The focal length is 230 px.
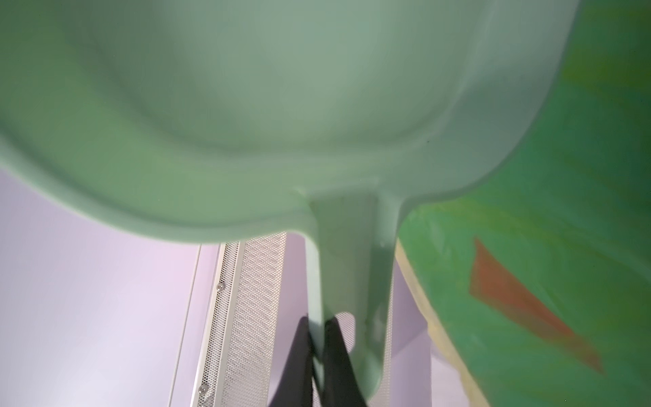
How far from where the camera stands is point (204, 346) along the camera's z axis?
357 millimetres

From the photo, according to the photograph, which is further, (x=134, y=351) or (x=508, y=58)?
(x=134, y=351)

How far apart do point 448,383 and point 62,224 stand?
670 mm

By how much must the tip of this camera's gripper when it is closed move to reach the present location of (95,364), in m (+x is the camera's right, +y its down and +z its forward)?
(-0.340, 0.181, 0.253)

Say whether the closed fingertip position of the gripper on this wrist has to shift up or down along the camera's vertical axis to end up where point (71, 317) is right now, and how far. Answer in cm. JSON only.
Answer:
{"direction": "down", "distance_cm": 11.7}

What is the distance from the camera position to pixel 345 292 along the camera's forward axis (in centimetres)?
8.1

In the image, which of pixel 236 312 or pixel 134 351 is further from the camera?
pixel 134 351

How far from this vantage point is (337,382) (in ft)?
0.21

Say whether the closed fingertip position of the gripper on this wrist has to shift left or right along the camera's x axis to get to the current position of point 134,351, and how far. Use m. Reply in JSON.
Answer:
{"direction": "left", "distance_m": 0.288}

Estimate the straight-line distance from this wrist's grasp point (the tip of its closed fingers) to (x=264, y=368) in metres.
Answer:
0.25

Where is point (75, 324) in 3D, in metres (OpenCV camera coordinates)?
(-0.375, 0.177, 0.350)

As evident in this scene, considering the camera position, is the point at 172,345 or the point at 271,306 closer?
the point at 271,306

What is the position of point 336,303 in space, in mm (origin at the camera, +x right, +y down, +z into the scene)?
(6, 34, 82)

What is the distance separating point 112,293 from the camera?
365 mm

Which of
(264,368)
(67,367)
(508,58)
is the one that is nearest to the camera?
(508,58)

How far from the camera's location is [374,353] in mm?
88

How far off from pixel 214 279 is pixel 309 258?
37.1 centimetres

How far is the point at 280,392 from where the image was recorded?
61 mm

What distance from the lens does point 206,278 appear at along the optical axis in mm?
379

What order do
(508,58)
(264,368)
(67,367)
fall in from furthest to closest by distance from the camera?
(67,367) > (264,368) > (508,58)

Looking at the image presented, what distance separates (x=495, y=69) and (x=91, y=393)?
1.885 ft

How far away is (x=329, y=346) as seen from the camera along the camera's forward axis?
75 millimetres

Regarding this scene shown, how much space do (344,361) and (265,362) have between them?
27.2cm

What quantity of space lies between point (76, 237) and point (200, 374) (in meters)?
0.28

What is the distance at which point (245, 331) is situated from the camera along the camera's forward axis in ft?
0.94

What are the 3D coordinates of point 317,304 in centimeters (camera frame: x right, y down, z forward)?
(-0.1, 3.1, 7.4)
